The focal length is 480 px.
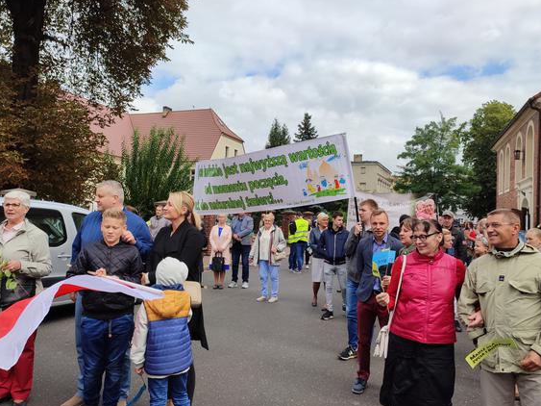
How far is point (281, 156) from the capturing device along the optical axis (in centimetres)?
637

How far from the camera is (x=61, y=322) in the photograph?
735 centimetres

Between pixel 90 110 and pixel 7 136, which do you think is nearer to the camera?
pixel 7 136

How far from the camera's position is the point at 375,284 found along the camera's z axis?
4.71m

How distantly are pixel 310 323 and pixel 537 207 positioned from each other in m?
20.6

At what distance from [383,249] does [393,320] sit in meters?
1.59

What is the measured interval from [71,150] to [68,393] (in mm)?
10754

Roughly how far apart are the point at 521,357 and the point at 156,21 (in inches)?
568

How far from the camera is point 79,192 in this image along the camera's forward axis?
14905 millimetres

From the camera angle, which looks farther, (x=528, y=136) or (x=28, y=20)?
(x=528, y=136)

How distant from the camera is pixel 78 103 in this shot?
46.5 ft

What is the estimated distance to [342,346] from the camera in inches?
257

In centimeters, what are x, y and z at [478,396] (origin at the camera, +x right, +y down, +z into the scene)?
(209, 195, 481)

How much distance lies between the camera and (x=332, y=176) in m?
5.76

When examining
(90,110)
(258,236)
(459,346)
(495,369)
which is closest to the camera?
(495,369)

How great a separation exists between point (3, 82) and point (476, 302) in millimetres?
13513

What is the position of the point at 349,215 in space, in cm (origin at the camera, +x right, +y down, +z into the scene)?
(166, 25, 1011)

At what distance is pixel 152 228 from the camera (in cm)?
1080

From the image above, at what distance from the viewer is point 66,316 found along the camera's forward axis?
7853 millimetres

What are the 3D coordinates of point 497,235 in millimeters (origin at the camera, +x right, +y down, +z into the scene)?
(1466, 208, 3101)

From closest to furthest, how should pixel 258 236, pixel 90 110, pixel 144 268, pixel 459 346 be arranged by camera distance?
pixel 144 268
pixel 459 346
pixel 258 236
pixel 90 110

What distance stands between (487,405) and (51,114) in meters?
12.8

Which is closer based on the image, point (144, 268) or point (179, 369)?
point (179, 369)
